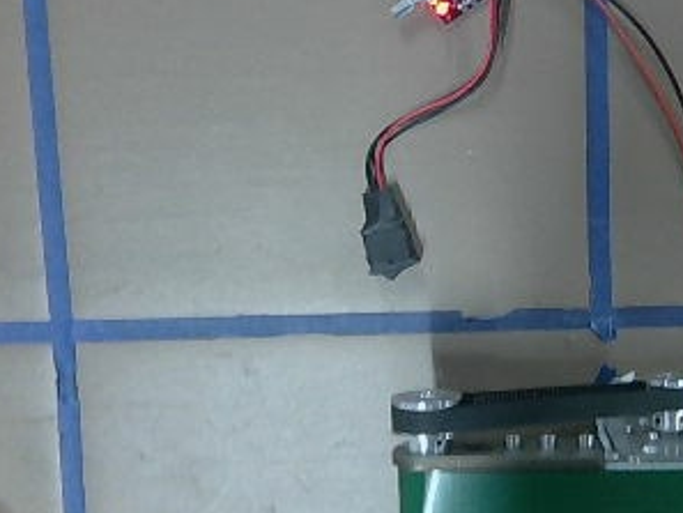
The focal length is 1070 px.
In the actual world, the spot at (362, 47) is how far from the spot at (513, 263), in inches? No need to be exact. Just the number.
5
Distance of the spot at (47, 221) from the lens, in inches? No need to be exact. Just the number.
19
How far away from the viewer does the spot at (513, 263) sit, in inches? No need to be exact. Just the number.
19
